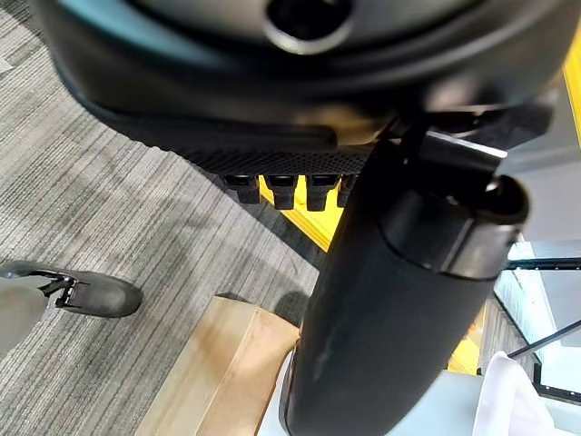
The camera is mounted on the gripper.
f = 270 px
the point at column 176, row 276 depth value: 21.7 inches.
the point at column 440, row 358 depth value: 2.8 inches.
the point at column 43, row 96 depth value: 18.5 inches.
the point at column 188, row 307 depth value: 21.9 inches.
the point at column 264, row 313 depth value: 18.3 inches.
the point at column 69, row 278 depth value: 17.3 inches.
